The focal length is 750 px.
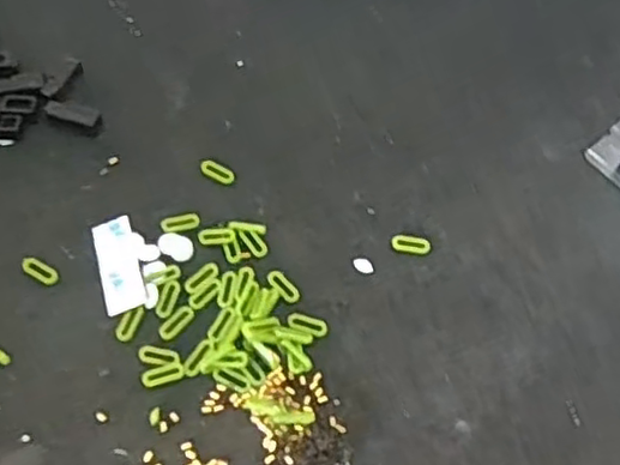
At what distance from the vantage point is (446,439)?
1.134ft

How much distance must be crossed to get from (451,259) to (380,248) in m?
0.037

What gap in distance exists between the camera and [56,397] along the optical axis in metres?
0.349

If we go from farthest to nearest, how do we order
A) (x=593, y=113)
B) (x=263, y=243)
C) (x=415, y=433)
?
1. (x=593, y=113)
2. (x=263, y=243)
3. (x=415, y=433)

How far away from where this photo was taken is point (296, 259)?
0.387m

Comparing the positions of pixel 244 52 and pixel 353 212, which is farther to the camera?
pixel 244 52

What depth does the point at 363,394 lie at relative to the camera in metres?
0.355

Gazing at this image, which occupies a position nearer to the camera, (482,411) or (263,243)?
(482,411)

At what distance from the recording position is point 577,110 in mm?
435

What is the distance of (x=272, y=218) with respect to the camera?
39.7 cm

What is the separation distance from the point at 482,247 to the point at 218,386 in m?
0.151

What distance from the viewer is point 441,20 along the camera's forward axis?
0.463m

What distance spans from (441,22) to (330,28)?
72 millimetres

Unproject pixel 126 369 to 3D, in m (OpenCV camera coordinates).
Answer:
(-0.086, 0.064, 0.357)

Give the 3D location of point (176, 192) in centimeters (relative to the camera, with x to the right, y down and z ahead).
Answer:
(-7.2, -2.2, 40.3)

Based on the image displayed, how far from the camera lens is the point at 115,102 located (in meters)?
0.427

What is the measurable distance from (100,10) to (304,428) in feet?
0.931

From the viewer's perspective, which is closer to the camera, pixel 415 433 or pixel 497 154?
pixel 415 433

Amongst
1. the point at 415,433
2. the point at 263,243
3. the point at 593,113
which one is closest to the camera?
the point at 415,433

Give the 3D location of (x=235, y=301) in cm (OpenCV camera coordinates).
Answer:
(-3.7, 3.4, 37.3)

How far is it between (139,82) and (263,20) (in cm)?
8.5

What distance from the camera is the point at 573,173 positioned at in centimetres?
41.7

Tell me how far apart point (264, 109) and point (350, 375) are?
16.0 centimetres
